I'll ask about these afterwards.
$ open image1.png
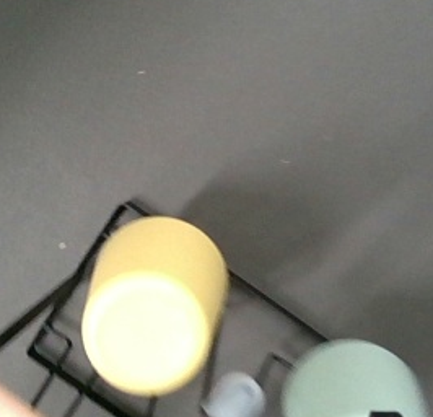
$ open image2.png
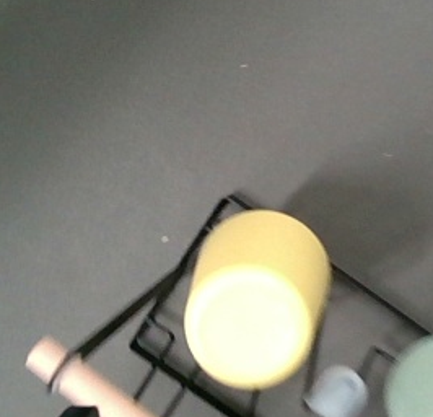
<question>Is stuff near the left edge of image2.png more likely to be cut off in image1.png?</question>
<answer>yes</answer>
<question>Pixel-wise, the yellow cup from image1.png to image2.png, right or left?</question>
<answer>right</answer>
